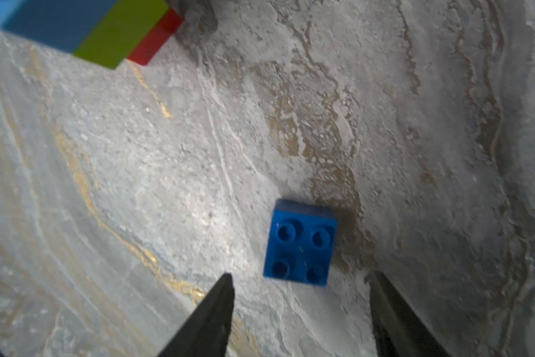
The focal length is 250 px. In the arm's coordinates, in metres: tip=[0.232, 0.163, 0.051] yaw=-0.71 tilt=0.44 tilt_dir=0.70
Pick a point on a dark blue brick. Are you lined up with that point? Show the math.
Dark blue brick: pixel (304, 226)
Spot straight below the gripper: (302, 257)
Gap right in the picture ~ 0.001 m
Gap up in the picture ~ 0.014 m
Picture right, in the arm's axes = (cos(yaw), sin(yaw)) = (cos(-0.71), sin(-0.71)) = (0.758, -0.652)
Picture up, in the arm's axes = (-sin(yaw), cos(yaw)) = (0.652, 0.758)
Move = gap right * picture right + gap up * picture up = 0.001 * (0.758, -0.652) + 0.014 * (0.652, 0.758) = (0.010, 0.010) m
Goal = tip + move = (0.232, 0.163) + (0.010, 0.010) = (0.242, 0.173) m
Length of the move = sqrt(0.010**2 + 0.010**2) = 0.014 m
Lined up (within 0.02 m)? 0.014 < 0.02, so yes
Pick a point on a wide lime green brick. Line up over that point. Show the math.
Wide lime green brick: pixel (140, 8)
Spot straight below the gripper: (302, 257)
Gap right in the picture ~ -0.058 m
Gap up in the picture ~ 0.095 m
Picture right, in the arm's axes = (cos(yaw), sin(yaw)) = (cos(-0.71), sin(-0.71)) = (0.758, -0.652)
Picture up, in the arm's axes = (-sin(yaw), cos(yaw)) = (0.652, 0.758)
Move = gap right * picture right + gap up * picture up = -0.058 * (0.758, -0.652) + 0.095 * (0.652, 0.758) = (0.018, 0.110) m
Goal = tip + move = (0.232, 0.163) + (0.018, 0.110) = (0.250, 0.273) m
Length of the move = sqrt(0.018**2 + 0.110**2) = 0.111 m
Already lined up (within 0.02 m)? 0.111 >= 0.02, so no
